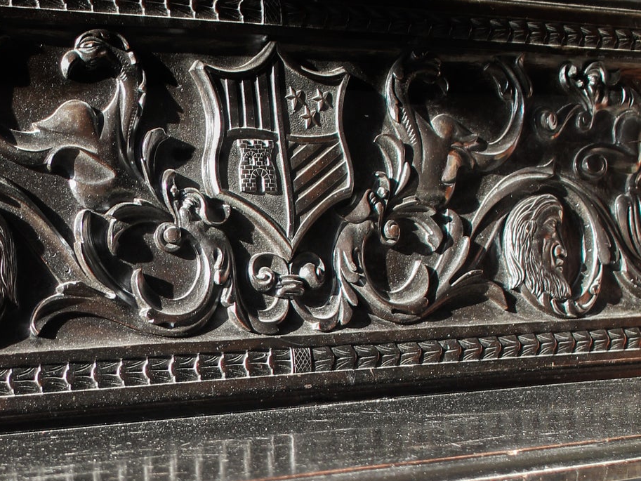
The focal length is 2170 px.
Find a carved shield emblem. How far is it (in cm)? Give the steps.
Position in the image: (274, 144)
Opposite edges: (254, 57), (292, 253)
Span in the image = sqrt((292 - 254)^2 + (253 - 57)^2) = 200 px
True span: about 19.5 cm
Depth = focal length * true span / span in the image = 2170 * 19.5 / 200 = 211.6 cm
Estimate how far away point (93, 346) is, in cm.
200.0
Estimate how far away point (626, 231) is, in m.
2.369
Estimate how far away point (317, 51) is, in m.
2.148
